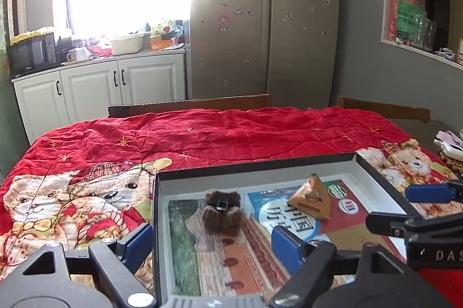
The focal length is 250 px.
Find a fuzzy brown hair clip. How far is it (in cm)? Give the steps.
Position in the image: (222, 214)
Edges: (220, 231), (224, 192)
Span in the image = √((224 - 220)² + (231 - 192)²) = 39 px
Actual span ≈ 4.5 cm
Distance from the camera = focal length × actual span / span in the image = 250 × 4.5 / 39 = 28.8 cm
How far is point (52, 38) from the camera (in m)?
1.296
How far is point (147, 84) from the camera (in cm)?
161.7
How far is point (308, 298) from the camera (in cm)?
6.2
